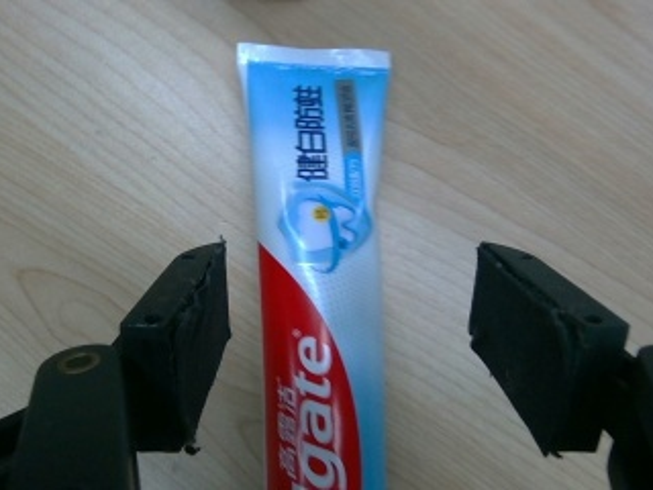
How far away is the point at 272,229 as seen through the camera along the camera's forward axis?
144mm

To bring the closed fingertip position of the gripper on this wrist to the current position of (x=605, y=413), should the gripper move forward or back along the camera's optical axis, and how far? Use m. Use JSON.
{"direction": "back", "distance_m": 0.043}

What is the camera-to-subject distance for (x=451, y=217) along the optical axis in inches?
6.85

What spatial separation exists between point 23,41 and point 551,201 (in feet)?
0.714

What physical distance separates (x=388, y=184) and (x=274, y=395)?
8.9 cm

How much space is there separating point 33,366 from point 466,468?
0.161 meters

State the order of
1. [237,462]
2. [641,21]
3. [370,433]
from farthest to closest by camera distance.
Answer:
[641,21] > [237,462] > [370,433]

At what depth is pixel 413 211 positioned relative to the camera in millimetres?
173

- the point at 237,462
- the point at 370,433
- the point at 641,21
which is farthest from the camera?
the point at 641,21

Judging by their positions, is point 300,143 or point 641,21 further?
point 641,21

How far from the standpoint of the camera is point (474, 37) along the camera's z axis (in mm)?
183

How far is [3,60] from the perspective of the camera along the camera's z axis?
16.7 centimetres

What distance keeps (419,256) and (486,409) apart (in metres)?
0.062

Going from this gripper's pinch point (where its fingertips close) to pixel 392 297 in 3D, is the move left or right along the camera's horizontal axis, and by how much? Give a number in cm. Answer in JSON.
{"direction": "right", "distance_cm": 1.9}

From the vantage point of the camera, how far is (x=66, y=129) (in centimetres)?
16.5

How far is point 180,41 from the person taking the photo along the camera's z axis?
0.174m

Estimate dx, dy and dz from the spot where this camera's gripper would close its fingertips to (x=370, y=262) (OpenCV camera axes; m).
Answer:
(0.009, -0.001, 0.035)

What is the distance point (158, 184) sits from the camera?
0.166 metres

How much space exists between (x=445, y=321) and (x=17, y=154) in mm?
174

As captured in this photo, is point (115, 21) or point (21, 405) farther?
point (115, 21)

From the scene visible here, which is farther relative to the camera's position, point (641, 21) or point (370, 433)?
point (641, 21)

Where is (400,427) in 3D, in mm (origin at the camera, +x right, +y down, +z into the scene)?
(27, 67, 163)

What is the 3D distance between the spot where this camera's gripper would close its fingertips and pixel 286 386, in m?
0.045

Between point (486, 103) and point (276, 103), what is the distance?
8.6 cm

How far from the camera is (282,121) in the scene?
0.506 ft

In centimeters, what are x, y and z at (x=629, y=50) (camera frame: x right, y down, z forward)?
(12.7, -8.2, 18.8)

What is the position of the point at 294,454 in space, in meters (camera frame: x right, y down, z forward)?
(-0.009, 0.061, 0.129)
